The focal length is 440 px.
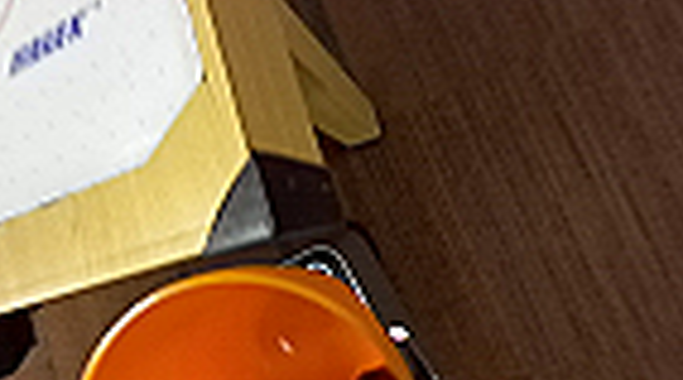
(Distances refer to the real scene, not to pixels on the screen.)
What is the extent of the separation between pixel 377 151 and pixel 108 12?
0.773 metres

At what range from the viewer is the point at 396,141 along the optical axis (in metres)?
1.012

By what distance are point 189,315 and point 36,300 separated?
20.5 cm

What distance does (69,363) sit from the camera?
4.184ft

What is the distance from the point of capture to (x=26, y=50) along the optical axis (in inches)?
12.29

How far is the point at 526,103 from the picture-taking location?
3.039ft

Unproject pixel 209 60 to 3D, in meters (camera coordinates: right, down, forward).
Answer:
(-0.076, -0.075, 0.249)

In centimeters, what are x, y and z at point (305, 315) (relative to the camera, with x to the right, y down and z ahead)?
(-1.4, 5.0, 17.1)

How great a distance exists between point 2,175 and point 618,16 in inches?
40.52

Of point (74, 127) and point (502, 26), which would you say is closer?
point (74, 127)

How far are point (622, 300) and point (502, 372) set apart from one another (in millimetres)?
281

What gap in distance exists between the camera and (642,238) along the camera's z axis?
0.872 metres

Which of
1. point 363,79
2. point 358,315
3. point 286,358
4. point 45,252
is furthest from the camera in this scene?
point 363,79

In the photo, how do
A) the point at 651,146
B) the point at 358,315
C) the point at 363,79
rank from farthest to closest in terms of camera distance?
the point at 363,79, the point at 651,146, the point at 358,315

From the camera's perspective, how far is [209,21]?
0.251 m

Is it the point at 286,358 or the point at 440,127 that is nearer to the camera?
the point at 286,358

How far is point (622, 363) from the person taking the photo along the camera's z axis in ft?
2.875

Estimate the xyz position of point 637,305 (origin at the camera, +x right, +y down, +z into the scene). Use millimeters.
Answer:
(584, 229, 876)

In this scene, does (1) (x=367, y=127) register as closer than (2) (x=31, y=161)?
No

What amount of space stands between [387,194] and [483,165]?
0.721 ft

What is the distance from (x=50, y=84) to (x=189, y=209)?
0.519ft

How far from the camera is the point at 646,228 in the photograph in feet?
2.843

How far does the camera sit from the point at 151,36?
0.279m
